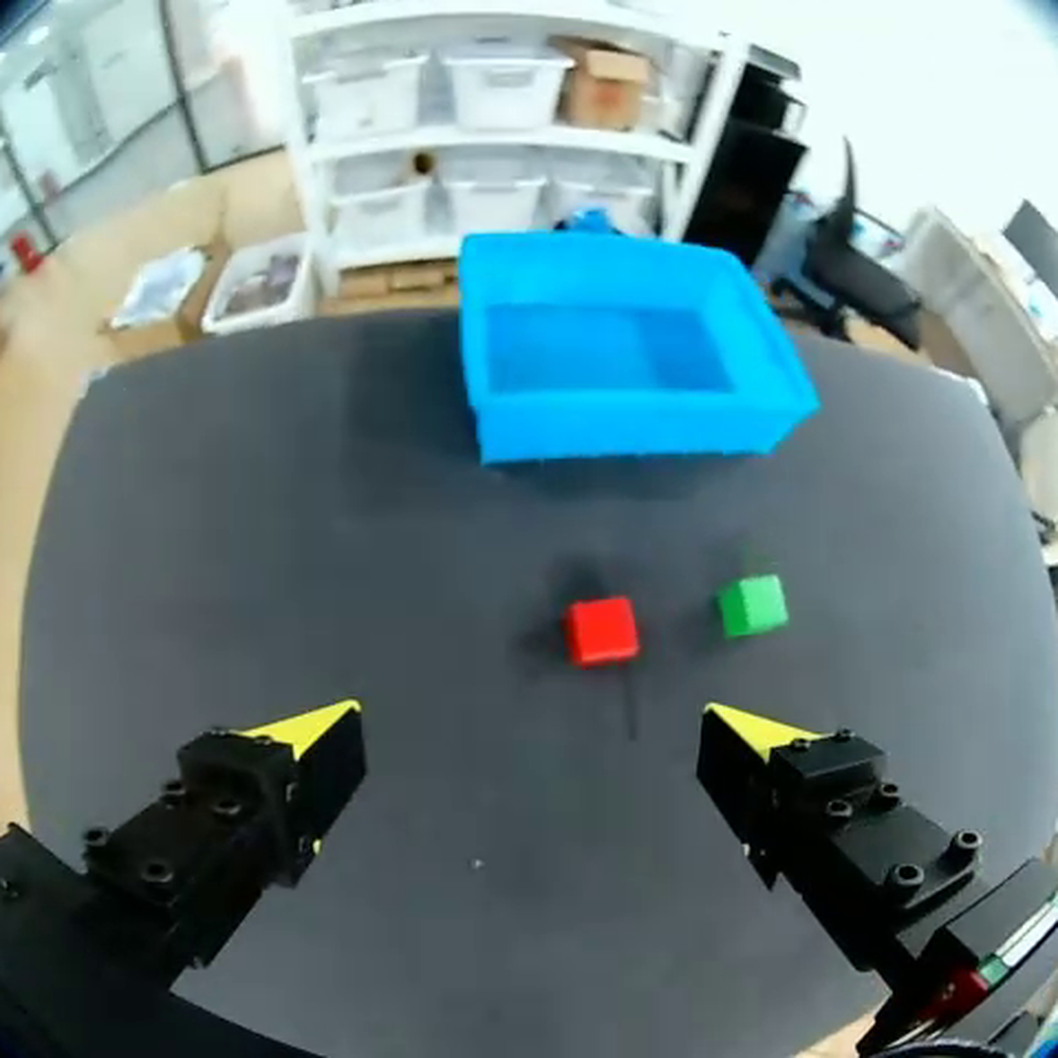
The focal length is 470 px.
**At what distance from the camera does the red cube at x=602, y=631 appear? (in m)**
about 0.238 m

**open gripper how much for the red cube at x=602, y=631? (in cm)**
about 3.8 cm

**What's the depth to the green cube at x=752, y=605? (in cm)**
about 25.2 cm

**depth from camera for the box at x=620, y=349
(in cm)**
about 34.6 cm

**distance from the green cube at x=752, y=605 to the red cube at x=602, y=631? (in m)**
about 0.095 m

